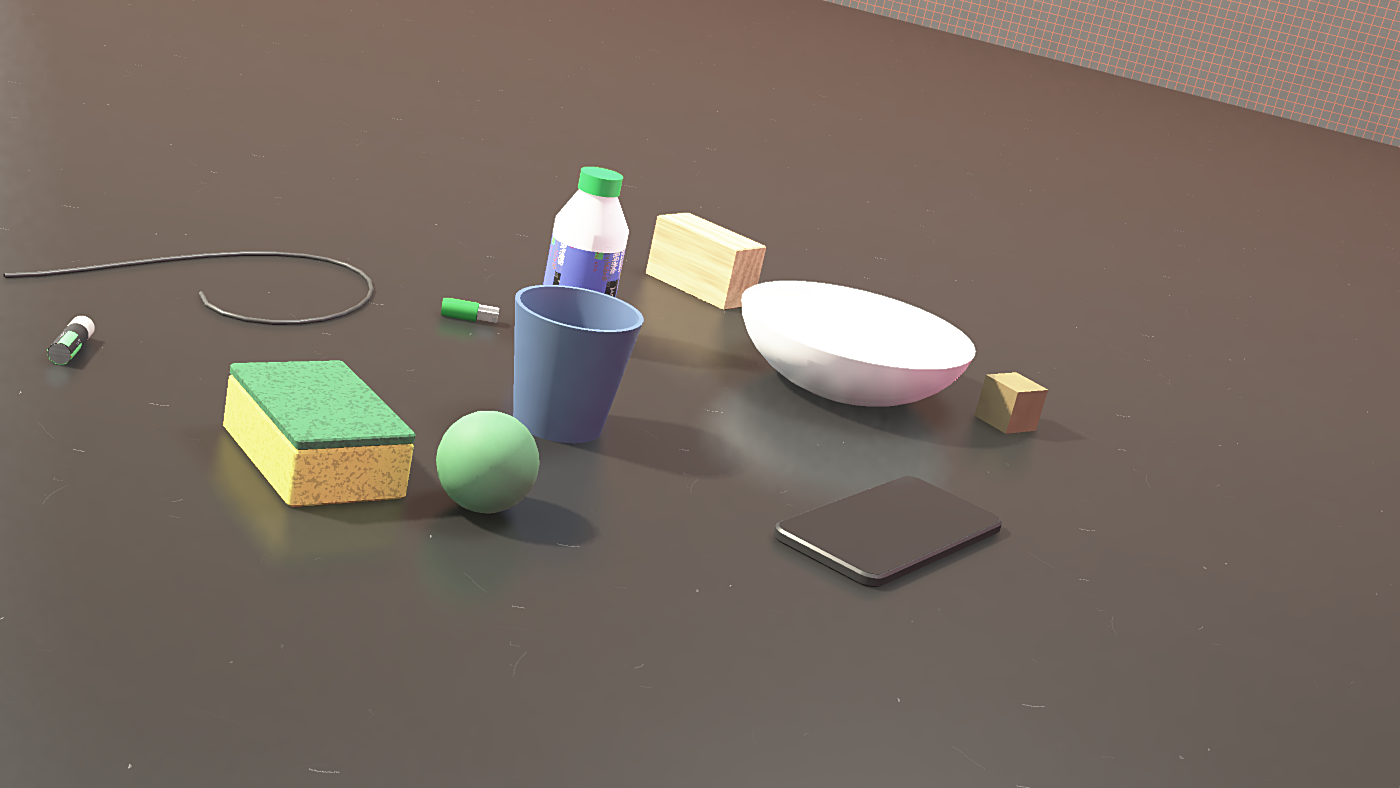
Checking: how far is the block located at x=704, y=259 from my camera right now? Use a full sentence.
Answer: From the viewpoint of this photo, the block located at x=704, y=259 is 140 centimetres away.
Estimate the true distance between the sponge located at x=318, y=432 and the plug located at x=468, y=310. Use a full sentence.
Answer: Between the sponge located at x=318, y=432 and the plug located at x=468, y=310, the distance is 34 centimetres.
Would you say the sponge located at x=318, y=432 lies more than 200 centimetres from where the camera is?
Answer: no
Which is nearer to us in this shot, the cube located at x=1011, y=402 or point x=305, y=412? Use a full sentence.
Answer: In this photo, of the cube located at x=1011, y=402 and point x=305, y=412, the one closer to the camera is point x=305, y=412.
how far away is the cube located at x=1011, y=402 from the block located at x=704, y=259
Use a full sentence.
Answer: The straight-line distance between the block located at x=704, y=259 and the cube located at x=1011, y=402 is 29 centimetres.
If you measured straight from point x=929, y=392 to point x=1223, y=434 with a ruler, what would you get? Use a full sentence.
Answer: The straight-line distance between point x=929, y=392 and point x=1223, y=434 is 29 centimetres.
distance camera the plug located at x=468, y=310
Use a full sentence.
Answer: Relative to the camera, the plug located at x=468, y=310 sits at a depth of 124 centimetres.
how about point x=1233, y=382, is it farther than 85 centimetres from the camera
Answer: yes
